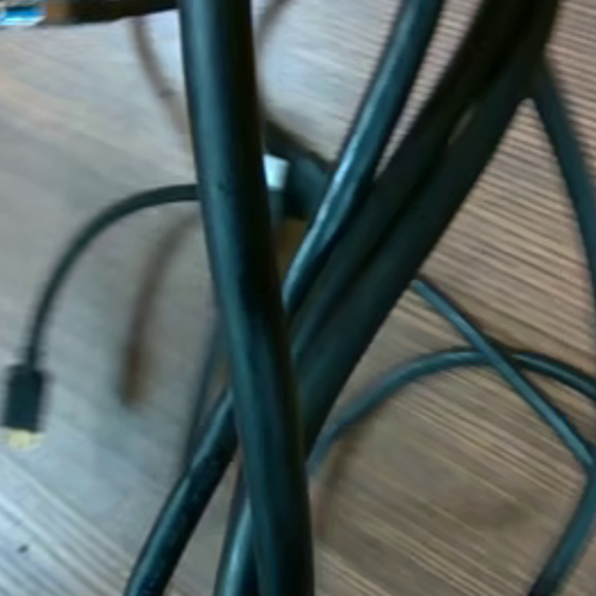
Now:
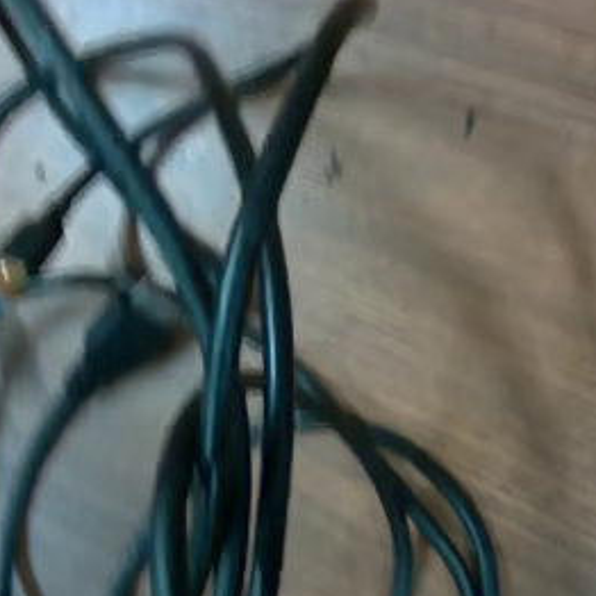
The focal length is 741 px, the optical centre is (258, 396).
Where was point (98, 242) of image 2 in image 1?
hidden
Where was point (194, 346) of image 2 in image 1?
hidden
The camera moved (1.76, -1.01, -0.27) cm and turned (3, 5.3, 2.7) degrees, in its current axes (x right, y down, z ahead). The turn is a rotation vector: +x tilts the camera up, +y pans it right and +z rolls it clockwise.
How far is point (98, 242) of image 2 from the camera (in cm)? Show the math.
Same point in image 1: hidden, so can't triangulate
Depth ≈ 25.4 cm
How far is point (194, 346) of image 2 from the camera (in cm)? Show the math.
Same point in image 1: hidden, so can't triangulate
Depth ≈ 24.5 cm
